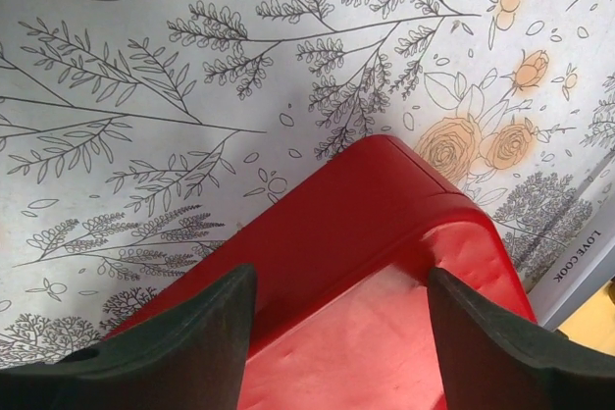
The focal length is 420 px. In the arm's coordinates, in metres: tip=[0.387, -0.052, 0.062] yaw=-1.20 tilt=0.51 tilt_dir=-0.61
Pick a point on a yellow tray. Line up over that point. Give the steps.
Yellow tray: at (591, 328)
Where the gripper would land: (344, 273)
Offset right in the picture ≈ 0.272 m
Offset up in the picture ≈ -0.205 m
Picture right, in the arm's axes = (cos(yaw), sin(yaw)) = (cos(-1.20), sin(-1.20)) = (0.362, -0.932)
Picture up, in the arm's axes = (-sin(yaw), cos(yaw)) = (0.932, 0.362)
Move = offset right × picture right + offset up × picture up = 0.272 × (0.362, -0.932) + (-0.205) × (0.932, 0.362) = (-0.093, -0.328) m
Target = tip + move = (0.387, -0.052) + (-0.093, -0.328) = (0.294, -0.380) m
Length of the move = √((-0.093)² + (-0.328)²) = 0.341 m
Lined up to begin with (within 0.02 m)? 0.341 ≥ 0.02, so no
